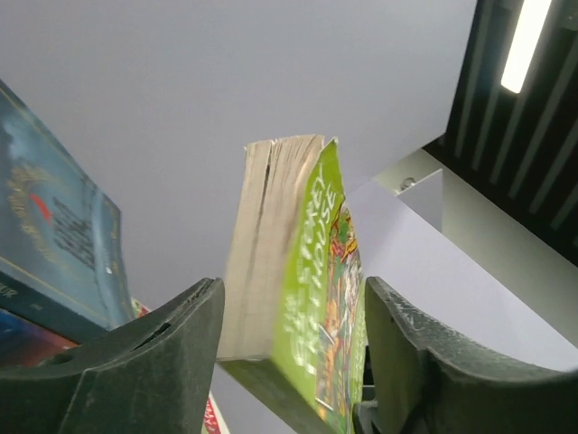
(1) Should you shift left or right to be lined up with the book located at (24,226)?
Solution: The book located at (24,226)? left.
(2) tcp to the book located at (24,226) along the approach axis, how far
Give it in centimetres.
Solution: The book located at (24,226): 5.7 centimetres.
